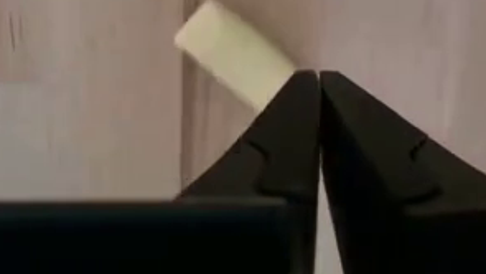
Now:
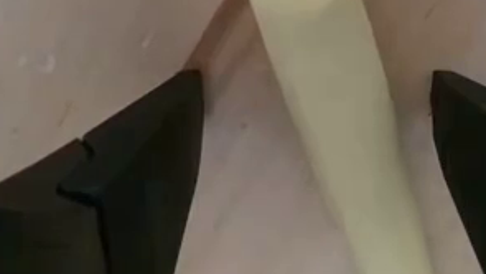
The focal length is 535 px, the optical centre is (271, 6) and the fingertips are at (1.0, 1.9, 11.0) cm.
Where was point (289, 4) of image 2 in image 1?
[201, 48]
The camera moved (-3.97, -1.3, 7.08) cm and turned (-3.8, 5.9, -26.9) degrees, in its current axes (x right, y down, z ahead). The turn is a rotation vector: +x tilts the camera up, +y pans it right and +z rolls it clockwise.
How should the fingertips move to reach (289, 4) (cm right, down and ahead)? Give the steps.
Same point in image 1: (201, 48)
Lens distortion: small
Without the rotation = (201, 48) rotated by (3.8, -5.9, 26.9) degrees = (143, -36)
Shift in x = 143 - 289 = -146 px
Pixels from centre = 143 - 271 = -128 px
Depth = (focal length * move right - pixels from centre * move ahead) / shift = (535 * (-3.97) - (-128) * 7.08) / (-146) = (-2123.95 - (-906.24)) / (-146) = -1217.71 / (-146) = 8.3 cm
Right of the camera = (x - centre x) * depth / focal length = (289 - 271) * 8.3 / 535 = 0.3 cm
Down from the camera = (y - centre y) * depth / focal length = (4 - 6) * 8.3 / 535 = 0.0 cm
Offset = (right, down, depth) - fingertips = (0.3, 0.0, 8.3) - (1.0, 1.9, 11.0) = (-0.7, -1.9, -2.7) cm
Between the fingers? no
